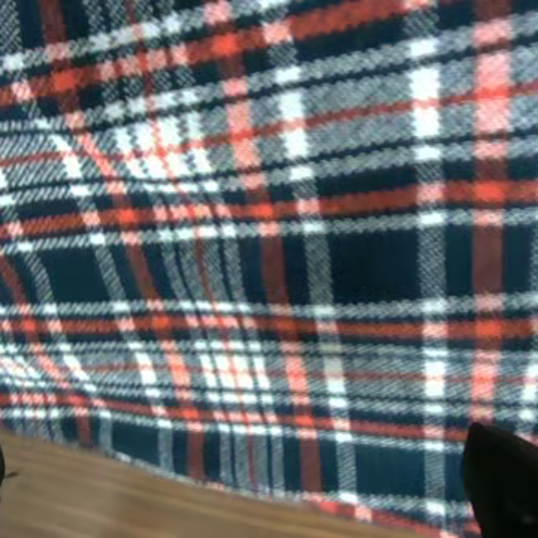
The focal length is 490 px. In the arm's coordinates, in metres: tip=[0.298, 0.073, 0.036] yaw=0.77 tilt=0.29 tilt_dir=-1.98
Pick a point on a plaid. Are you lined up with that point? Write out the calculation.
Plaid: pixel (239, 239)
Going straight down, the gripper lands at: (287, 316)
Offset right in the picture ≈ -0.014 m
Offset up in the picture ≈ 0.020 m
Picture right, in the arm's axes = (cos(yaw), sin(yaw)) = (cos(0.77), sin(0.77)) = (0.718, 0.696)
Picture up, in the arm's axes = (-sin(yaw), cos(yaw)) = (-0.696, 0.718)
Move = offset right · picture right + offset up · picture up = -0.014 · (0.718, 0.696) + 0.020 · (-0.696, 0.718) = (-0.024, 0.005) m
Goal = tip + move = (0.298, 0.073) + (-0.024, 0.005) = (0.274, 0.078) m
Distance to move = √((-0.024)² + 0.005²) = 0.025 m
Lined up (within 0.02 m)? 0.025 ≥ 0.02, so no
